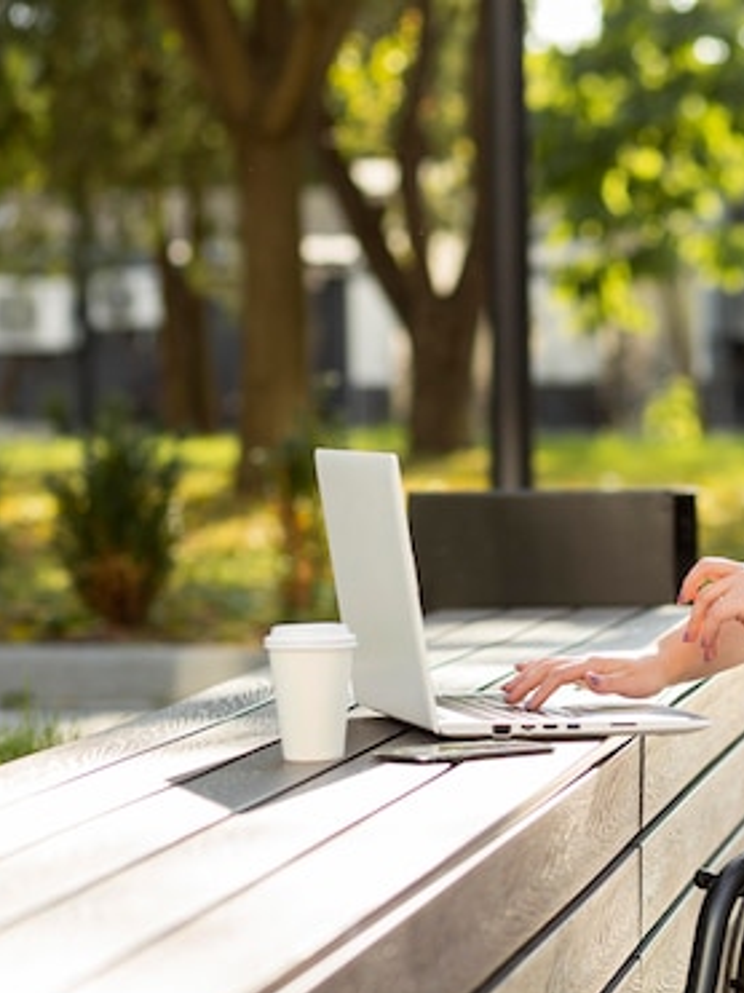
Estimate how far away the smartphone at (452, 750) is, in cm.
377.7
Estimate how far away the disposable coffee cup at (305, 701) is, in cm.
370.1
